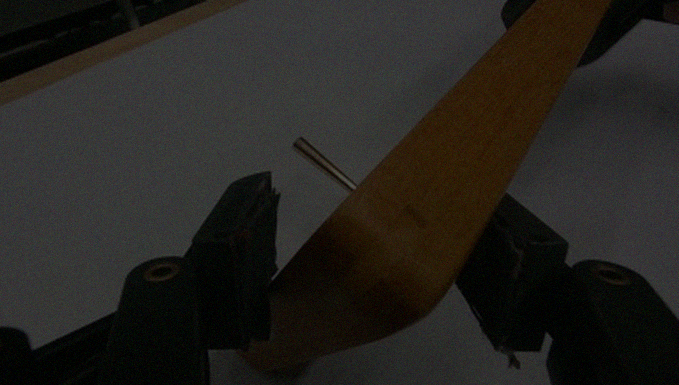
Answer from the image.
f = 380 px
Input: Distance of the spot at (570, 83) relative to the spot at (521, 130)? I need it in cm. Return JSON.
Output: {"answer_cm": 27.0}
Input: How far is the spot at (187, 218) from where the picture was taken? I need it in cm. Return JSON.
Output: {"answer_cm": 20.7}
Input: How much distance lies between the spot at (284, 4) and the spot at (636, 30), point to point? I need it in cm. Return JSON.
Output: {"answer_cm": 35.3}
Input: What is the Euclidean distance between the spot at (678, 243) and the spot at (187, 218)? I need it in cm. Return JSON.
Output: {"answer_cm": 25.3}
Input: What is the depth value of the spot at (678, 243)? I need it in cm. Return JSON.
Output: {"answer_cm": 19.7}
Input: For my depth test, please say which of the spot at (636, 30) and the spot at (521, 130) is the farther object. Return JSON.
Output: {"answer": "spot at (636, 30)"}
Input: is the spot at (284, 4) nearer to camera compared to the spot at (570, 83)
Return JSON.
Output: {"answer": false}
